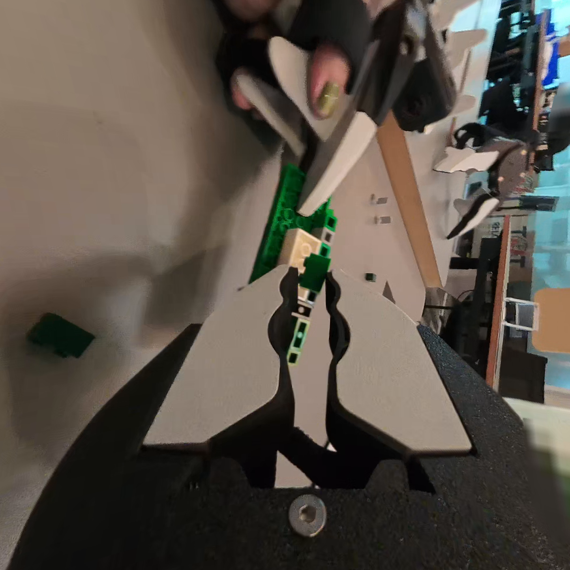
- Compute the depth of pixel column 127, row 223 in camera coordinates.
- roughly 14.3 cm
- Please tell me the depth of pixel column 379, row 2 as seen from the camera.
- roughly 16.5 cm
- Roughly how far is pixel column 538, row 247 from pixel column 378, row 54 in the actual scene?
- roughly 491.8 cm
- Is the separation between pixel column 237, row 256 and the camera under 8 cm? Answer yes or no.
- no
- the depth at pixel column 201, row 116?
- roughly 17.0 cm
- Please compare pixel column 378, row 54 and pixel column 538, row 247 and say which is nearer to the camera.
- pixel column 378, row 54
- What's the camera depth reading for pixel column 326, row 98?
- roughly 14.8 cm
